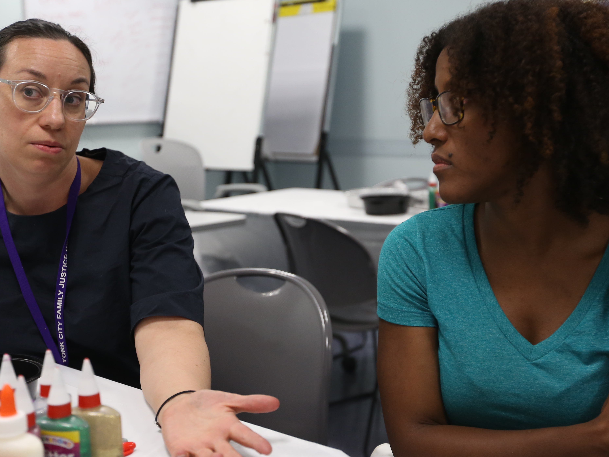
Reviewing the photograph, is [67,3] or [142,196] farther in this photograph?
[67,3]

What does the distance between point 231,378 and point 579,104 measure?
0.84 metres

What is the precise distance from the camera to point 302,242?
8.65 feet

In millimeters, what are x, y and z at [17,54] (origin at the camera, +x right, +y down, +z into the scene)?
(-515, -312, 1286)

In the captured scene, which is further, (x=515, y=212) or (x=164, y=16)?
(x=164, y=16)

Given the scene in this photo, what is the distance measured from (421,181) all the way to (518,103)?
311 cm

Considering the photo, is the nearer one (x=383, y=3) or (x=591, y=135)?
(x=591, y=135)

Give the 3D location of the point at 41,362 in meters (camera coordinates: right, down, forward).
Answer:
(-0.38, 0.19, 1.04)

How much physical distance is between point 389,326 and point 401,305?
4cm

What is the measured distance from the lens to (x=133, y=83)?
5104mm

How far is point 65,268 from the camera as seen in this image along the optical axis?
132cm

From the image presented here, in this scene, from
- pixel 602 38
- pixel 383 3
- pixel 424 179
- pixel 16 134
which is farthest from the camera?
pixel 383 3

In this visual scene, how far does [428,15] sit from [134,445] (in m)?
4.53

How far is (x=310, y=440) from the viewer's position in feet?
4.41

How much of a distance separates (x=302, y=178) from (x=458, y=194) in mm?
4641

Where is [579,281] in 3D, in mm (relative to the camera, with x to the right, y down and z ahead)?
(419, 81, 1076)

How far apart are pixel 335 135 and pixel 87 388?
4955mm

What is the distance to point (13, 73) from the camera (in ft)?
4.19

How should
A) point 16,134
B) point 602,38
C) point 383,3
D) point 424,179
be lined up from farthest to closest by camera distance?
point 383,3 → point 424,179 → point 16,134 → point 602,38

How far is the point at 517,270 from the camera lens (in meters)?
1.11

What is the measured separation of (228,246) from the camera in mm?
3527

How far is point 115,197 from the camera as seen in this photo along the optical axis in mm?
1364

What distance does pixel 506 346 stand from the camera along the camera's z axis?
1066 mm
